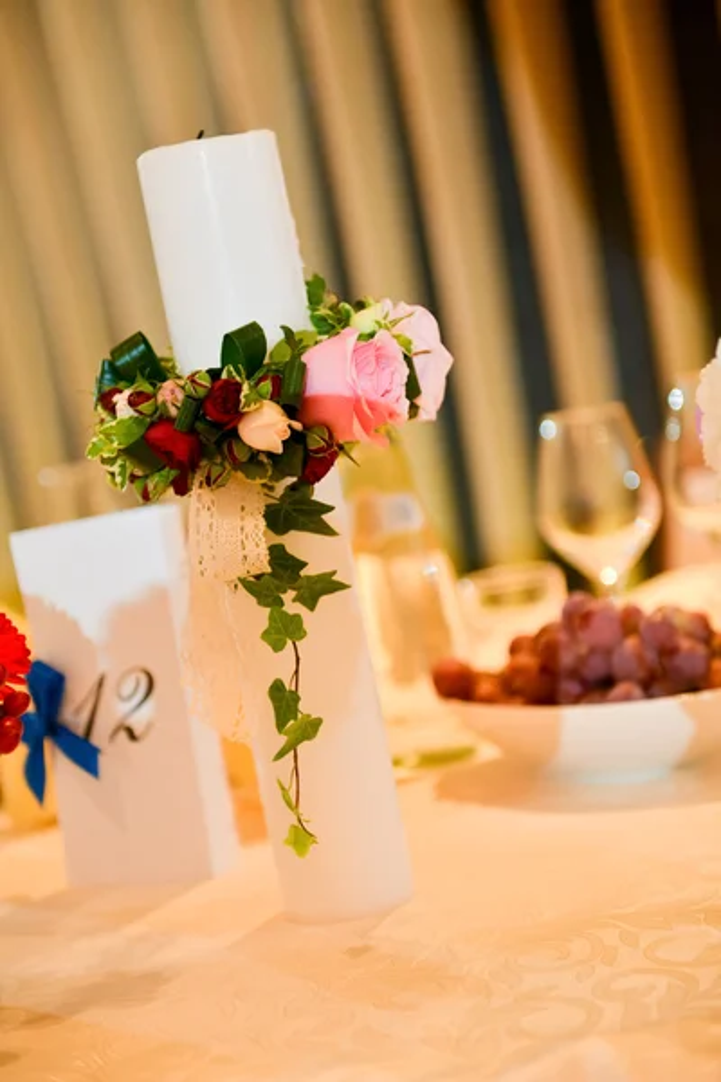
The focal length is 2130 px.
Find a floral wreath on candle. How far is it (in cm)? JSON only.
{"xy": [271, 444], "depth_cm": 80.6}
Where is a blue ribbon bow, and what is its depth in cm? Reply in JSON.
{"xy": [51, 729], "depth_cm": 95.6}
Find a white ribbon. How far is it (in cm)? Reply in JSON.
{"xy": [215, 599], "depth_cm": 86.9}
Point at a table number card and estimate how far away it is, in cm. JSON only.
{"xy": [127, 698], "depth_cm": 94.3}
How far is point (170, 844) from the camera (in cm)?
93.7
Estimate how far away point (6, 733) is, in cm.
76.2
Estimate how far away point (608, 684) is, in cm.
98.4
